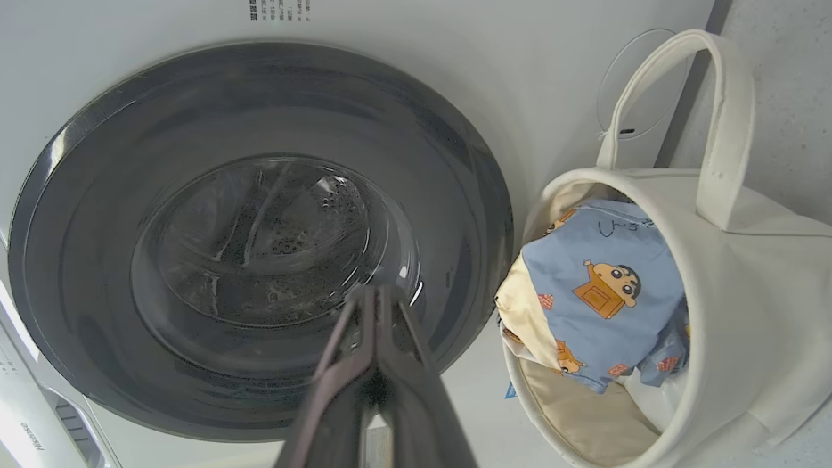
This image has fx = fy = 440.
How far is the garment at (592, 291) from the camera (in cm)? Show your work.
Real size ≈ 17.0 cm
Opposite edges: (549, 233), (660, 381)
Size in the image = √((660 − 549)² + (381 − 233)²) = 185 px
Depth = focal length × real size ÷ size in the image = 440 × 17.0 ÷ 185 = 40.4 cm
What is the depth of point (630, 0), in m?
0.397
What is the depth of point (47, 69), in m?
0.329
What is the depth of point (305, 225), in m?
0.490
